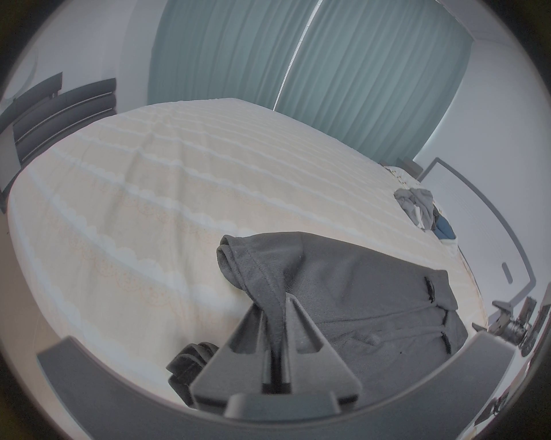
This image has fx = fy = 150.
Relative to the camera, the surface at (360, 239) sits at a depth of 9 inches.
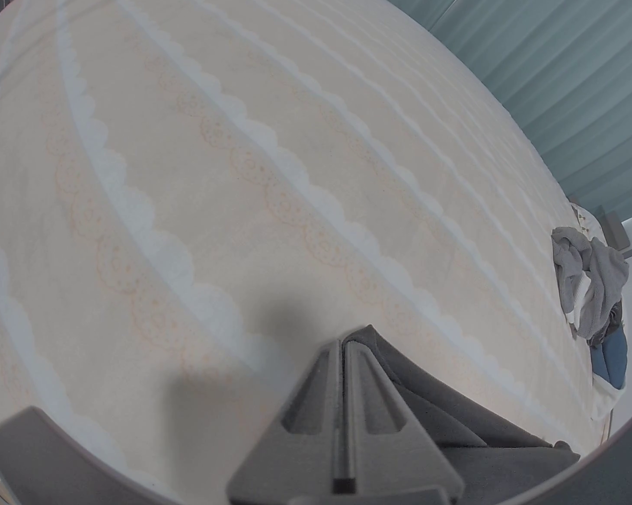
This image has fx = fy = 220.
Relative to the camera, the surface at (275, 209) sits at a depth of 4 inches.
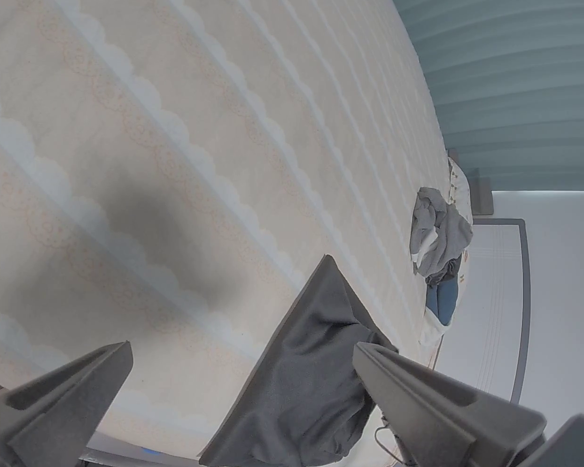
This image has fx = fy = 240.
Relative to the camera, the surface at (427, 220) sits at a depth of 22 inches.
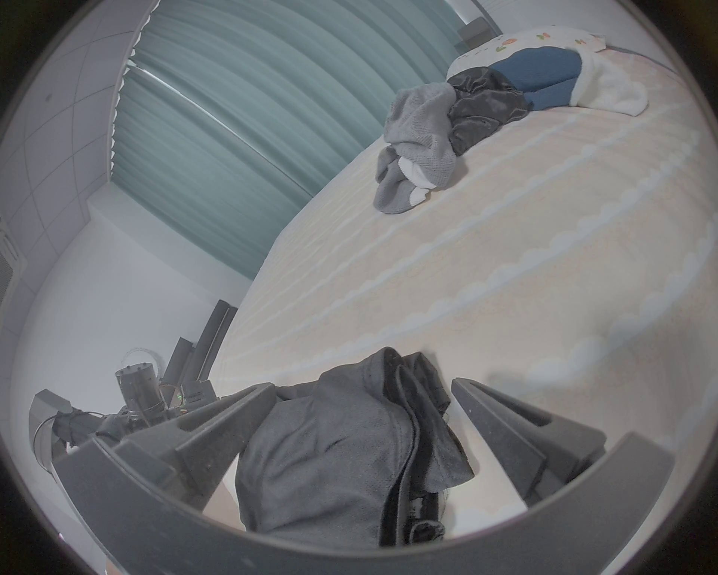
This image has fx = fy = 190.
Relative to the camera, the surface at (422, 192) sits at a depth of 10 inches.
